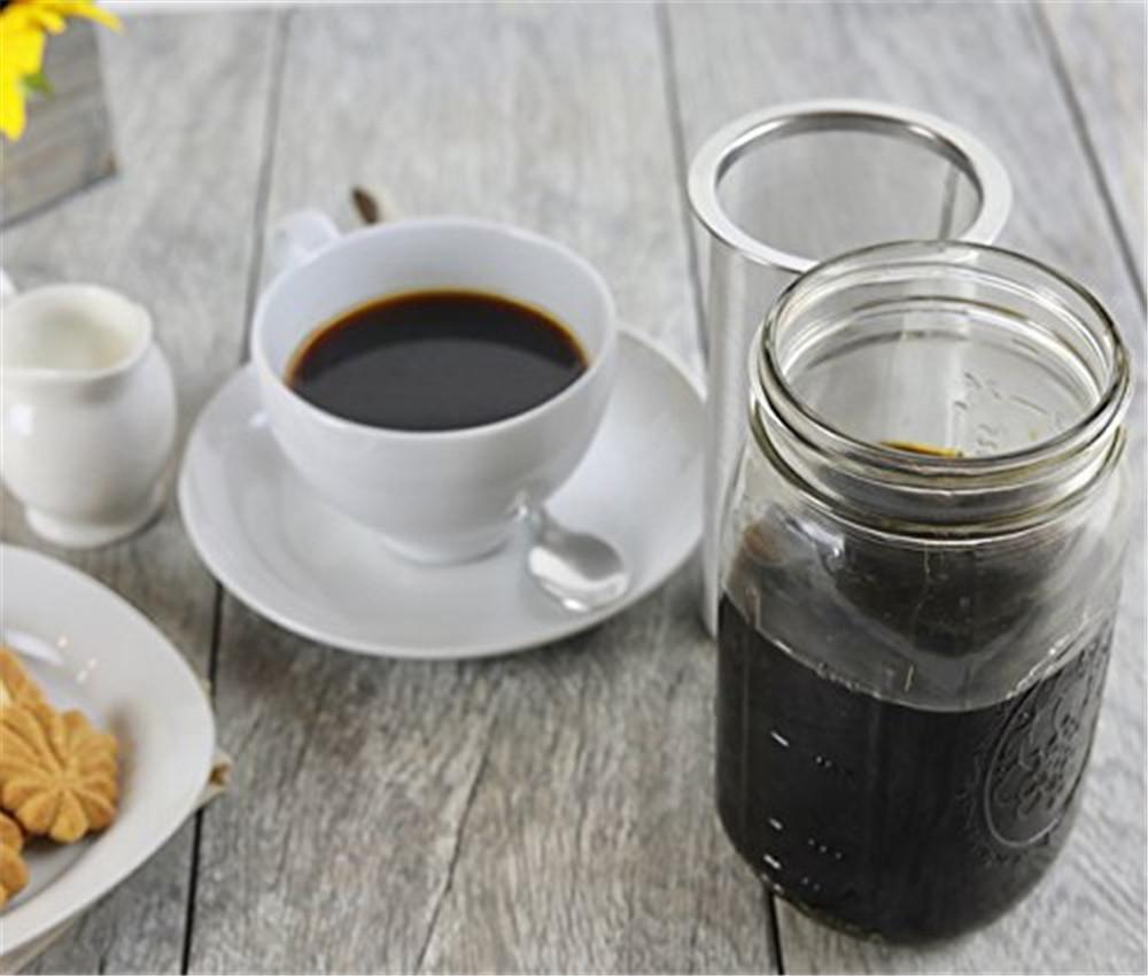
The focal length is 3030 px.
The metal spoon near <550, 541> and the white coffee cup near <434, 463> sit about 2.6 inches from each other.
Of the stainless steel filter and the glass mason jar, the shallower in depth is the glass mason jar.
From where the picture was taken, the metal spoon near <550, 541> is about 34.2 inches away.
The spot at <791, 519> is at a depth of 28.8 inches.
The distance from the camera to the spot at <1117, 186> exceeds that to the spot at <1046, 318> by 11.9 inches.
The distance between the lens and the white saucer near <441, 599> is 33.9 inches.
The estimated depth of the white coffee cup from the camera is 32.1 inches.
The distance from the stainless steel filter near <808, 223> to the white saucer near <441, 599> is 5.9 inches.
